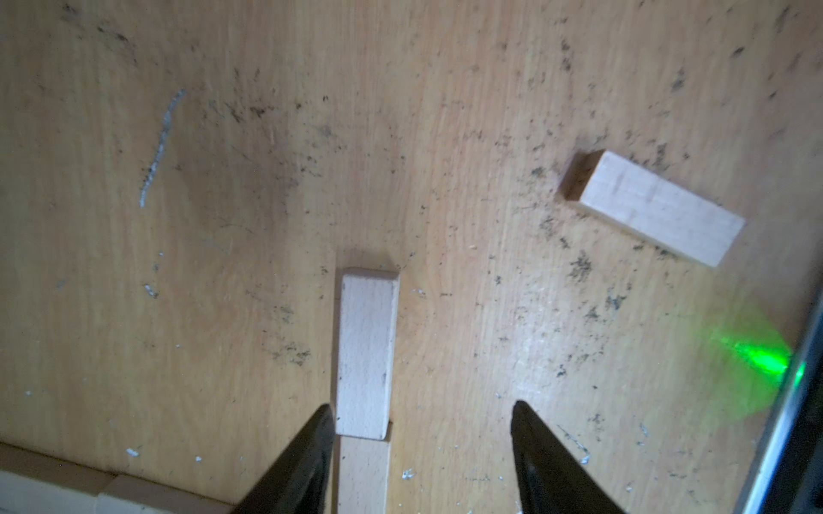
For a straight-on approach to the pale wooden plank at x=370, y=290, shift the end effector 2.5 centimeters left and 0.6 centimeters up.
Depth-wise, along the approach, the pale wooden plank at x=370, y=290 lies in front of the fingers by 6.2 centimeters.
